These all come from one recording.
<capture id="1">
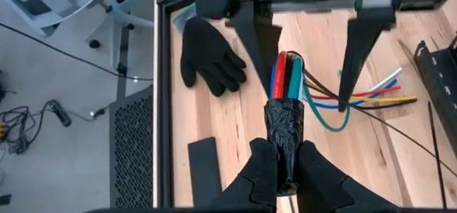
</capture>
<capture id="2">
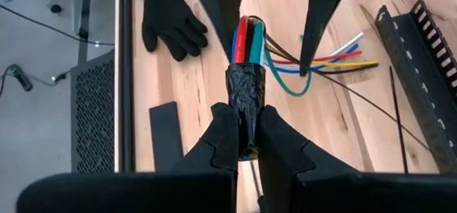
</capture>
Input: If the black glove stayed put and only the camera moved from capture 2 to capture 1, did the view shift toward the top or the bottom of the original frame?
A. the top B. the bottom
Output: A
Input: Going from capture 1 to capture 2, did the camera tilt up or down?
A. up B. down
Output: B
